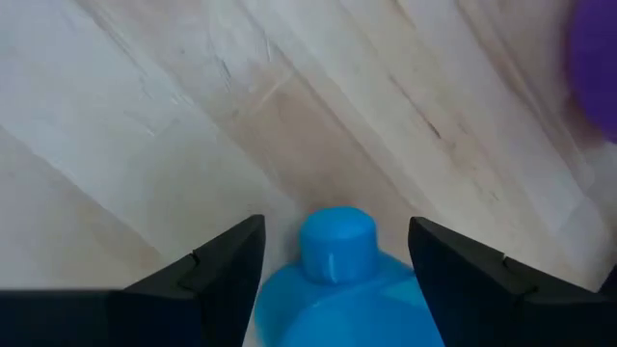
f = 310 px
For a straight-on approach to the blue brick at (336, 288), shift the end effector 0.1 in to the left and 0.5 in down.
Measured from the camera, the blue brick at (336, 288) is 3.9 in away.
